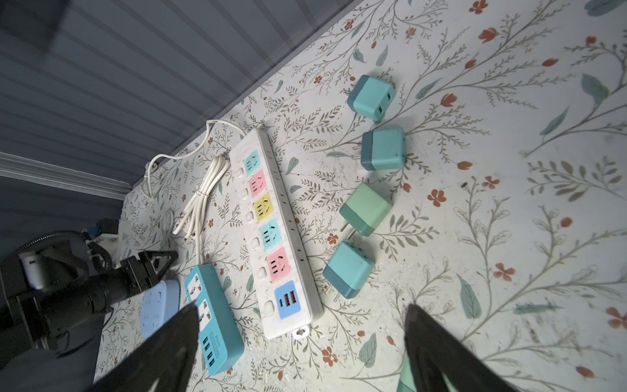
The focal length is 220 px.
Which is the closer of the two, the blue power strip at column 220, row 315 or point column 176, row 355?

Point column 176, row 355

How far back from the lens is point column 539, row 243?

18 cm

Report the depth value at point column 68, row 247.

34 cm

